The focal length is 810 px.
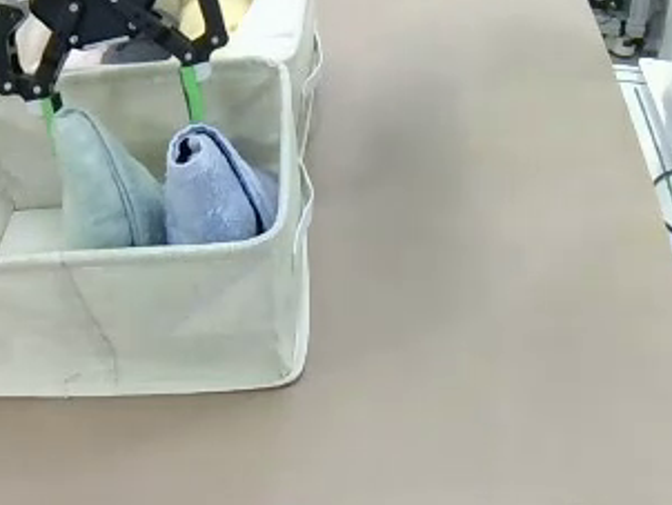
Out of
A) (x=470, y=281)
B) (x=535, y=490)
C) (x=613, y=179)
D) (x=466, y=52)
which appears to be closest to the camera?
(x=535, y=490)

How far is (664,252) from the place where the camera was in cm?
66.4

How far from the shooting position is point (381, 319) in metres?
0.615

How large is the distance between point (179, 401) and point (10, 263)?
0.530 feet

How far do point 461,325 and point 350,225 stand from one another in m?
0.139

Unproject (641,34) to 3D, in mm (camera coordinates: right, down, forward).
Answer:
(1078, -773, 2638)

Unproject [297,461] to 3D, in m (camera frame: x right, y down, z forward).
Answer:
(-0.025, 0.140, 0.528)

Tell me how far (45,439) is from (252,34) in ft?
1.351

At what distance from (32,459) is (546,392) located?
372 mm

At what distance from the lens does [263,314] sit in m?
0.518

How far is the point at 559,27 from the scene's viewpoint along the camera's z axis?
0.927 m

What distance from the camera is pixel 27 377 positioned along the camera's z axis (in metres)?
0.557

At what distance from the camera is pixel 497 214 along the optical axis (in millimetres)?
696

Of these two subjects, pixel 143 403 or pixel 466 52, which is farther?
pixel 466 52

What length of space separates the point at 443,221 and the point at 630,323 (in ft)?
0.594

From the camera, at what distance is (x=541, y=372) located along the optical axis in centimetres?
57.7

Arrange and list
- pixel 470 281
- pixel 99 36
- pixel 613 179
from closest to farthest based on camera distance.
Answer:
pixel 99 36
pixel 470 281
pixel 613 179

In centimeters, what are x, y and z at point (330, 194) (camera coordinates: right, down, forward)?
(-0.5, -5.2, 71.7)

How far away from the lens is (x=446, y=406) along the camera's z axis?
0.560 metres

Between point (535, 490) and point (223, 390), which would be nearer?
point (535, 490)

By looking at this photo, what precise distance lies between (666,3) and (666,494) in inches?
99.04

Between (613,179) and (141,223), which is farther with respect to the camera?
(613,179)

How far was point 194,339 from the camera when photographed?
20.92 inches
